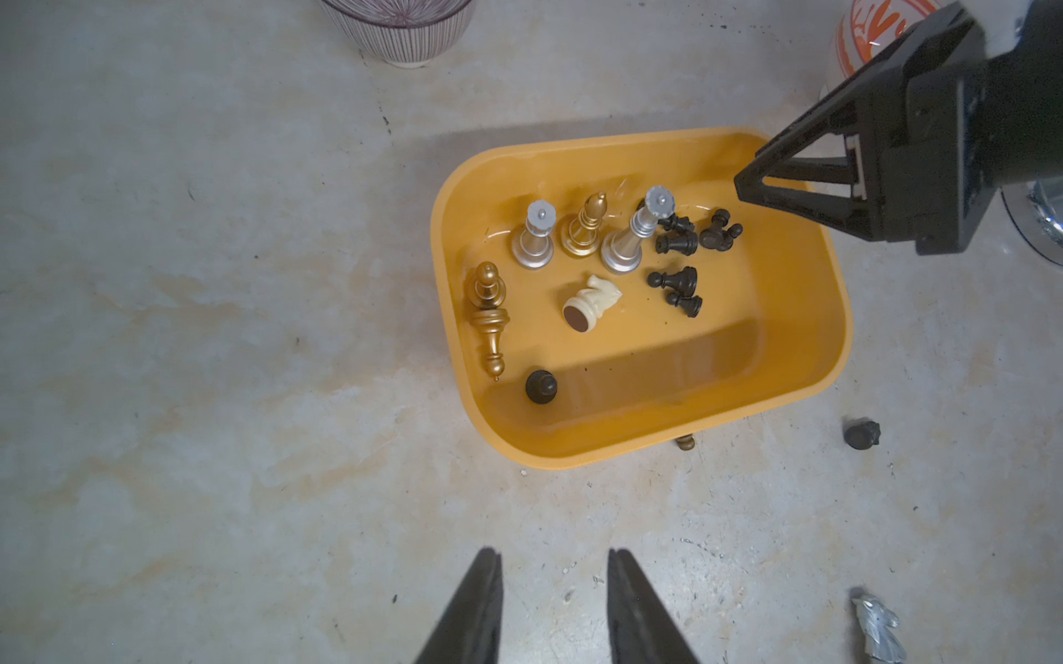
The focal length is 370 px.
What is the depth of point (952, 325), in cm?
33.4
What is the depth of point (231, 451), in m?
0.209
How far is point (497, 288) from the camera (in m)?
0.241
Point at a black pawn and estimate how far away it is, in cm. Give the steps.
Location: (681, 282)
Edge pixels: (647, 281), (696, 281)
Size in the image = 696 - 647 = 49 px
Actual size ≈ 3.3 cm
Distance from the camera = focal length · actual size / size in the image = 370 · 3.3 / 49 = 24.9 cm
